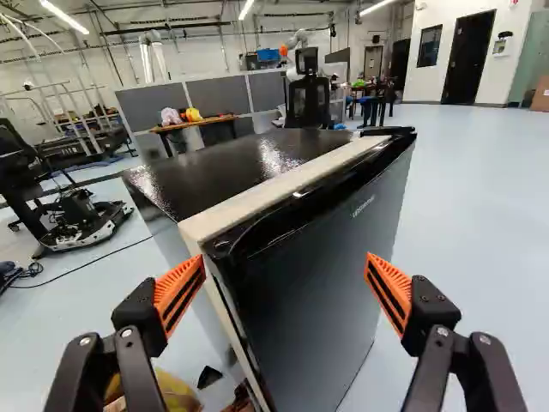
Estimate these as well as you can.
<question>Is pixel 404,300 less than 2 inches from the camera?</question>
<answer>no</answer>
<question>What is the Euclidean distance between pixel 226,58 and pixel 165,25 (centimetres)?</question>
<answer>About 161.1 centimetres, straight-line.</answer>
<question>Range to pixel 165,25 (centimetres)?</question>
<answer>Looks like 456.5 centimetres.</answer>
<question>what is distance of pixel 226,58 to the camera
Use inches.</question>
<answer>Estimated at 226.6 inches.</answer>
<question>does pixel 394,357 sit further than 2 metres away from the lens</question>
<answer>no</answer>
